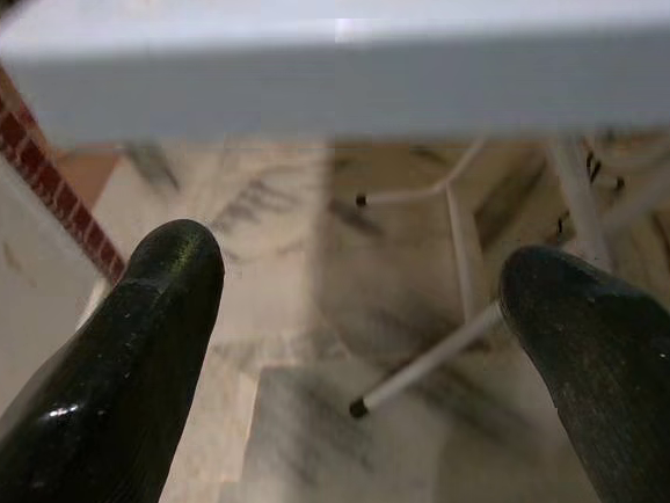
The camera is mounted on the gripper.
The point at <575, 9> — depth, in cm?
About 15 cm
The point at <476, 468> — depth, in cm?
About 78 cm
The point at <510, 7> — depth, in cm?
About 16 cm
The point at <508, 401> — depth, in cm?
About 83 cm
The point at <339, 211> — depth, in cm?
About 114 cm
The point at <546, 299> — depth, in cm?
About 9 cm
